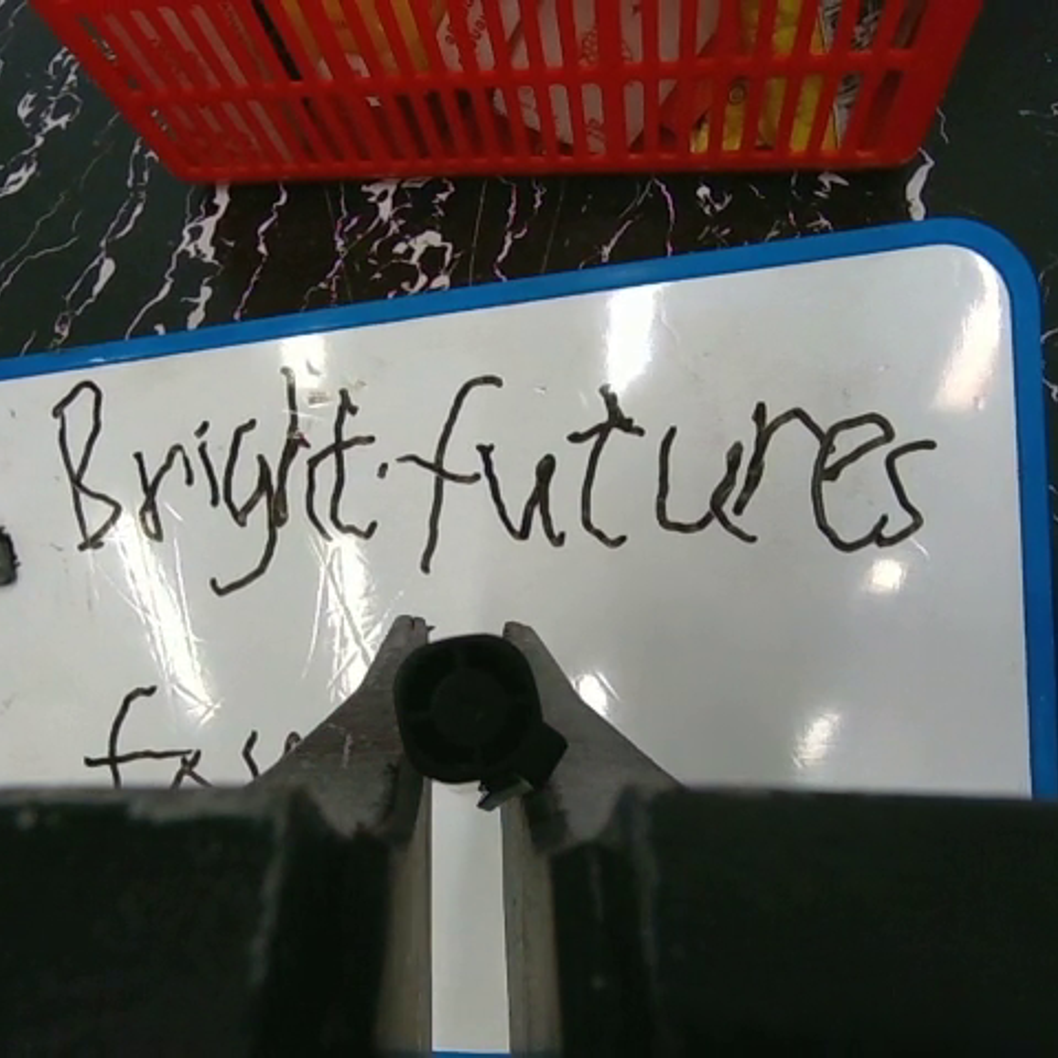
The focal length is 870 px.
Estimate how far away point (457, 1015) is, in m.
0.238
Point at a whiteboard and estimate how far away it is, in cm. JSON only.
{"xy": [743, 474], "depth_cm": 20.3}
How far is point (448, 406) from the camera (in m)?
0.215
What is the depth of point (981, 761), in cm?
20.1
